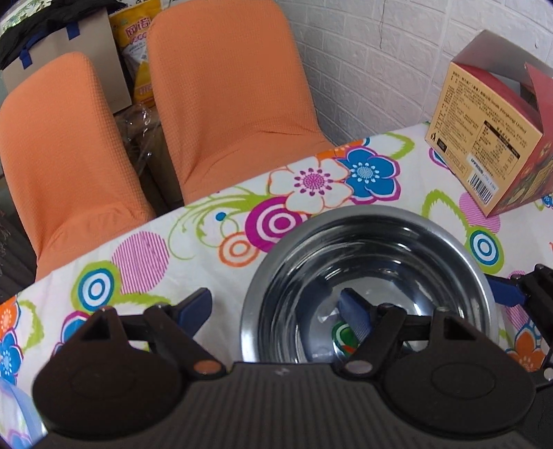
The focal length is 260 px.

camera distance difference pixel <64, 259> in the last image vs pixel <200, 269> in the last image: 10.1 inches
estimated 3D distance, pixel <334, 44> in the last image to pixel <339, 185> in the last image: 23.5 inches
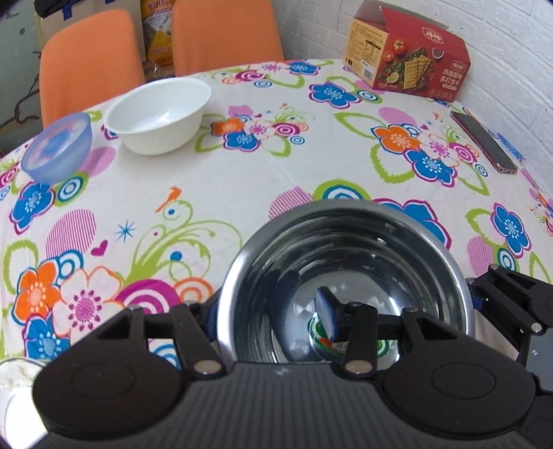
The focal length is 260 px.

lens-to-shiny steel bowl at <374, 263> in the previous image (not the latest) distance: 5.9 inches
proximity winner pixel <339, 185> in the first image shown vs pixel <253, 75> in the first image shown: Pixel <339, 185> in the first image shown
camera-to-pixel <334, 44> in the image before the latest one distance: 22.2 inches
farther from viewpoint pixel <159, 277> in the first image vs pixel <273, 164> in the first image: Pixel <273, 164> in the first image
